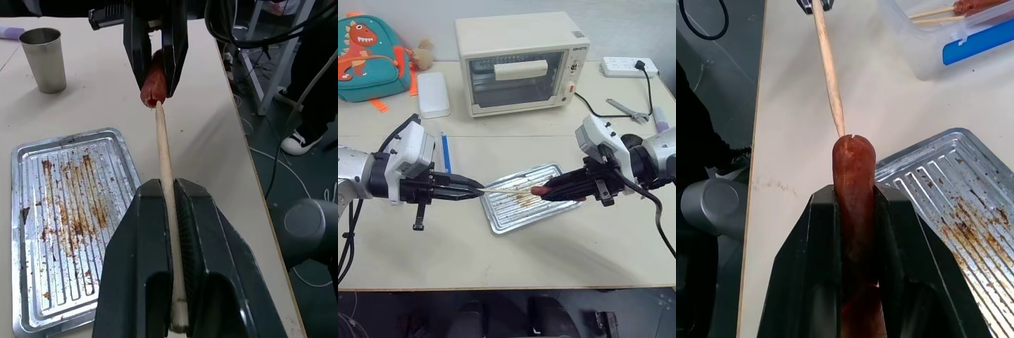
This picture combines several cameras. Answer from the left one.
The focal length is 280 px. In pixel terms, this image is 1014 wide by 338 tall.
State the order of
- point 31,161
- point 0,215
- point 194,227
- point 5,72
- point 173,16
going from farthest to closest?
point 5,72, point 31,161, point 0,215, point 173,16, point 194,227

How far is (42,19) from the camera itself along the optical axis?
2.127 ft

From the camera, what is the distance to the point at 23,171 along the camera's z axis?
1.019 ft

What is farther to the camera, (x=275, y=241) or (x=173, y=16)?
(x=275, y=241)

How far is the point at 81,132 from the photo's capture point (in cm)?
36.2

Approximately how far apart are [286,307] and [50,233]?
0.223 metres

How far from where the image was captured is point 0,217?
0.892 feet

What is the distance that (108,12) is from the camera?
0.665 feet

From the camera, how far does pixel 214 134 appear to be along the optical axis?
0.388m

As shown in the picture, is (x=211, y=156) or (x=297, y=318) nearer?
(x=297, y=318)

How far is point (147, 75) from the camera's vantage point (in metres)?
0.169

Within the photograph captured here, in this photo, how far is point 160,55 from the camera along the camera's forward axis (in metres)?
0.179

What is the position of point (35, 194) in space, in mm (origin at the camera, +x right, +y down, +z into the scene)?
(-144, 28, 291)

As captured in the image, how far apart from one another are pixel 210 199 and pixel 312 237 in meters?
0.406

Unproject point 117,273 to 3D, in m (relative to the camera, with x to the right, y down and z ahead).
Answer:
(-0.011, 0.023, 0.060)

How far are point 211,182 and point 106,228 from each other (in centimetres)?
13.2

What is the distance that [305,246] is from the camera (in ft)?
1.413

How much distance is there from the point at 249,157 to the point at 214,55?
0.911ft

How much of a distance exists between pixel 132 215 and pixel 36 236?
22.4cm

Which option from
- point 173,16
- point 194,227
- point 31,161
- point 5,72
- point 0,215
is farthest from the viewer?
point 5,72

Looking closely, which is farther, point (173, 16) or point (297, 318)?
point (297, 318)

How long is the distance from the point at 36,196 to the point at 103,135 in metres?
0.119

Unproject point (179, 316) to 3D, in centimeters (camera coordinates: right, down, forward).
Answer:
(0.3, 3.6, 6.7)
